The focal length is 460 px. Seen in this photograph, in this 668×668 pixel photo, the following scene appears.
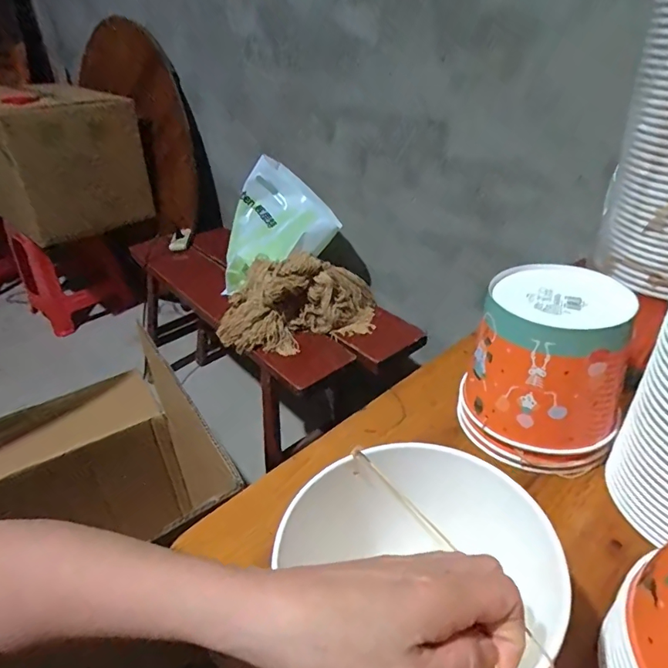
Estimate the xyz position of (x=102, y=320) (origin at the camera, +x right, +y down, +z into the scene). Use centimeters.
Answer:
(-107.2, -6.2, 213.4)

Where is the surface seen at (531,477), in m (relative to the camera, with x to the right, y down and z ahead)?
(0.199, 0.145, 0.465)

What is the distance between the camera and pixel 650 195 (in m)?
0.450

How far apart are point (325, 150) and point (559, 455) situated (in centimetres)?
108.3

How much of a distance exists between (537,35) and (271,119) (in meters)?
0.946

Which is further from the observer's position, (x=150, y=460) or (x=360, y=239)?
(x=360, y=239)

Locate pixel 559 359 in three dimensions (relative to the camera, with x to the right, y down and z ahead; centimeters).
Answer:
(19.9, 2.2, 40.7)

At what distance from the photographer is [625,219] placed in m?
0.483

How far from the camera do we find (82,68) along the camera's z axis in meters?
1.811

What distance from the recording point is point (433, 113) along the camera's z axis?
0.939 metres

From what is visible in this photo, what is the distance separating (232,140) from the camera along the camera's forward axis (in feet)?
5.372

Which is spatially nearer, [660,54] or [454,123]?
[660,54]

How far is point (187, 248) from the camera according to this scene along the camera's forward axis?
1.469 m

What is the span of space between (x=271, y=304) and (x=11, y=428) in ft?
1.920

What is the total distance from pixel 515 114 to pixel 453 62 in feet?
0.488

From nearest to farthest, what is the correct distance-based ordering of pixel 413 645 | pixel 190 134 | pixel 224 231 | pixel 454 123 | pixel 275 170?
pixel 413 645 < pixel 454 123 < pixel 275 170 < pixel 224 231 < pixel 190 134

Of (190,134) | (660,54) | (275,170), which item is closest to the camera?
(660,54)

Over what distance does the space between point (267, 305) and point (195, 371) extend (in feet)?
2.915

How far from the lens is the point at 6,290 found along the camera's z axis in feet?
7.772

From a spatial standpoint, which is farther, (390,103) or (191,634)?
(390,103)

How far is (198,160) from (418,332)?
118.4 cm

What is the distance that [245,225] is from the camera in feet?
4.013

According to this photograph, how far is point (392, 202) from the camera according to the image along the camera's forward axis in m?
1.116
